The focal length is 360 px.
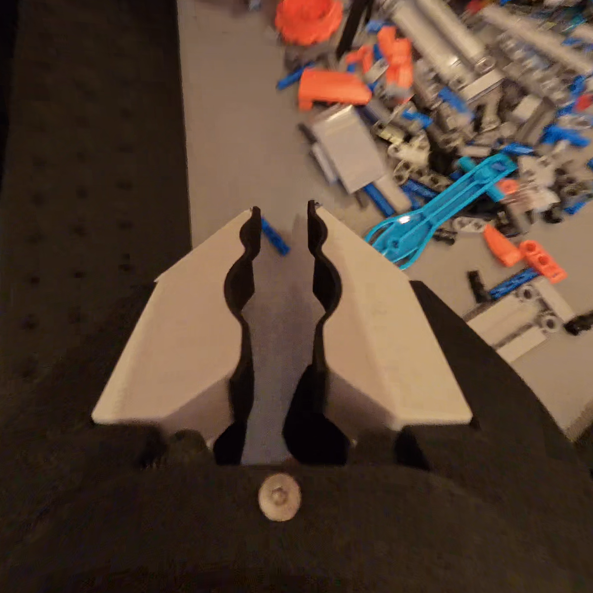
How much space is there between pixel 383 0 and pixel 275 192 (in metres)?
0.135

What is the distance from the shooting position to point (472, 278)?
0.599 feet

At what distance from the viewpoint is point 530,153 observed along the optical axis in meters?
0.188

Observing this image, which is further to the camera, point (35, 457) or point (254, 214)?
point (254, 214)

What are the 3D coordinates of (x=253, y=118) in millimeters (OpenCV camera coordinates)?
(-26, -107, 201)

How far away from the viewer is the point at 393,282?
9.5 cm

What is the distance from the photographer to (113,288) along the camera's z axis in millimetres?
171

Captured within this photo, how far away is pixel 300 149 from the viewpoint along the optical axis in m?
0.198

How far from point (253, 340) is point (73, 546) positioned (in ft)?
0.454

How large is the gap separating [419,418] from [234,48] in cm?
23.4

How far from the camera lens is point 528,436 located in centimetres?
6.6

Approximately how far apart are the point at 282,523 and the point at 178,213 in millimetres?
162

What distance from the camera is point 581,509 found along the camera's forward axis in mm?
58

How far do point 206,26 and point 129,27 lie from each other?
4.8 cm

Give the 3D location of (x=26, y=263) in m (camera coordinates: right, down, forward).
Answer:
(-0.133, -0.018, 0.174)

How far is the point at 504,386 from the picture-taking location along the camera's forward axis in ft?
0.240

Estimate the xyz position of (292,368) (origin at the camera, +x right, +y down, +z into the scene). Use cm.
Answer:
(-0.2, 3.3, 18.4)

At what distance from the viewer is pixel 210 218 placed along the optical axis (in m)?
0.195

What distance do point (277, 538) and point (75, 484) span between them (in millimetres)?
31
